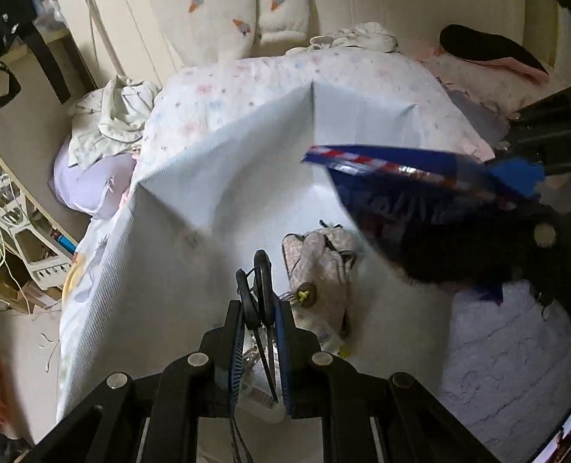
From the viewpoint of this photo, pixel (309,338) is 4 inches away.
Between pixel (376,357) and pixel (215,24), the object deeper in the scene is pixel (215,24).
From the lens, pixel (264,65) is about 17 inches away.
Looking at pixel (288,164) and pixel (439,422), the camera sits closer to pixel (439,422).
The distance separating pixel (439,422) and pixel (288,164) is roughly 10 inches.
The distance from the camera to pixel (231,234) comes out to 11 inches.
Going straight from pixel (309,338) to pixel (376,357) covers 7 inches.
Straight-line distance, pixel (215,24) to pixel (264,65): 6 inches.
